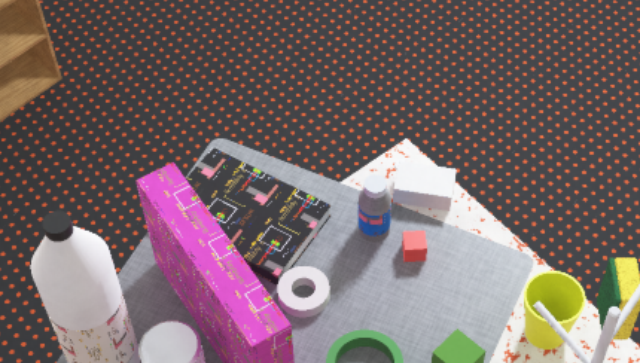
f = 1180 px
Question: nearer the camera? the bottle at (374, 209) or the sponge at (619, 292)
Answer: The sponge

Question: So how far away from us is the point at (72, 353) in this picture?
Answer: 143 cm

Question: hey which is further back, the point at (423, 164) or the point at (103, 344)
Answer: The point at (423, 164)

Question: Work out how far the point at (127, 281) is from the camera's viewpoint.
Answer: 160 cm

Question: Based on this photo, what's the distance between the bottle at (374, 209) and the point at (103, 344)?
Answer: 40 cm

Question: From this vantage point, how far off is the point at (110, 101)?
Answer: 294 cm

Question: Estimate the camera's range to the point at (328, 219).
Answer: 165 cm

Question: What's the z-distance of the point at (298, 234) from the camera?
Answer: 161 cm

